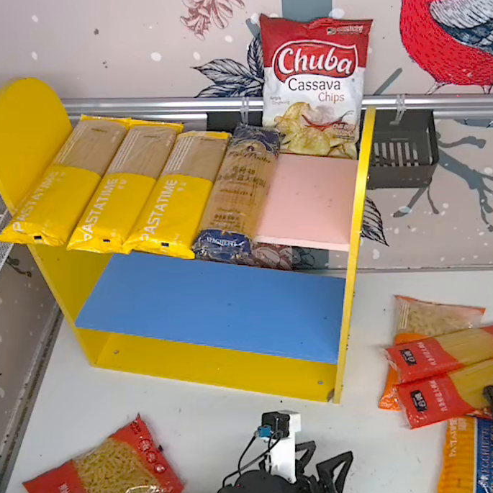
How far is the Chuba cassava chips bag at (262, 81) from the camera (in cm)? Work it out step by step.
Endpoints: (259, 14), (265, 148)
Physical size ≈ 22.9 cm
Size in the image = √((265 - 259)² + (148 - 14)²) = 134 px
Focal length ≈ 520 px
Depth = focal length · physical size / size in the image = 520 · 22.9 / 134 = 88.9 cm
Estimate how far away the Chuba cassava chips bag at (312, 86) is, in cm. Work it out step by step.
Endpoints: (262, 82), (362, 89)
Physical size ≈ 16.8 cm
Size in the image = √((362 - 262)² + (89 - 82)²) = 100 px
Depth = focal length · physical size / size in the image = 520 · 16.8 / 100 = 87.4 cm
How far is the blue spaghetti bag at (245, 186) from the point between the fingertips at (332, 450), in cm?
41.0
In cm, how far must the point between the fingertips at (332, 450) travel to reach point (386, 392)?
25.7
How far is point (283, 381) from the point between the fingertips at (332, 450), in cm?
26.4
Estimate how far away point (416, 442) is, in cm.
94.1
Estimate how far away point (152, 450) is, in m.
0.914
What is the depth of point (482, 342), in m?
1.031
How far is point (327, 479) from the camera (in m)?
0.690
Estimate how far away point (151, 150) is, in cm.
82.0
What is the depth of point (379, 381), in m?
1.029
